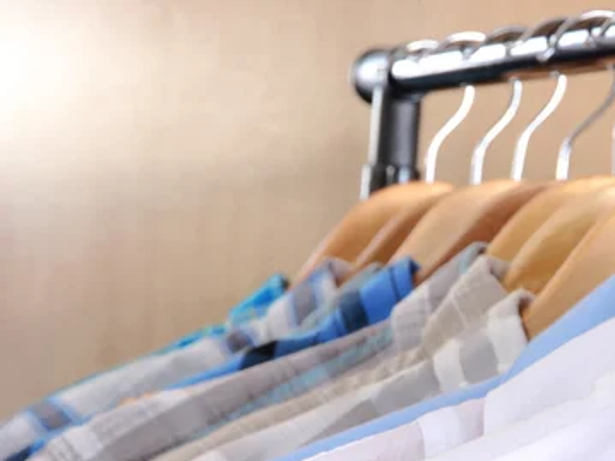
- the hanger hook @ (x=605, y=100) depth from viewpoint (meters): 1.356
